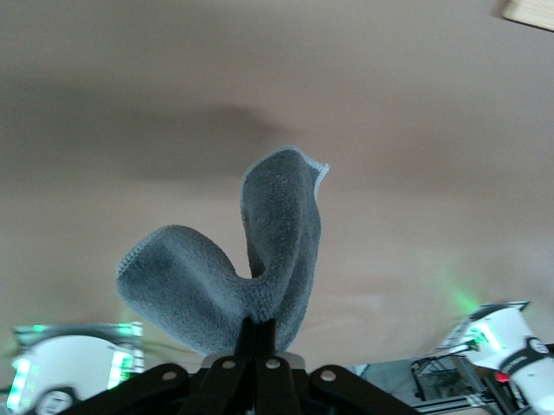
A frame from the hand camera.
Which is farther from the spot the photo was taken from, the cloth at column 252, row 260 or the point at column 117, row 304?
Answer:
Of the pair the cloth at column 252, row 260 and the point at column 117, row 304, the one farther out is the point at column 117, row 304.
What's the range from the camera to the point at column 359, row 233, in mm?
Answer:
The z-distance from the camera to the point at column 359, row 233 is 598 millimetres.
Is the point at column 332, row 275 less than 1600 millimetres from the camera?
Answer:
Yes.
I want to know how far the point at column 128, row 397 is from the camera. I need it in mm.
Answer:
The depth of the point at column 128, row 397 is 98 millimetres.
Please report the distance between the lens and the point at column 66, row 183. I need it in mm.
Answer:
Relative to the camera, the point at column 66, row 183 sits at a depth of 416 millimetres.
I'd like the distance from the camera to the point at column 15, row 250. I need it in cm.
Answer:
The depth of the point at column 15, row 250 is 46.3 centimetres.
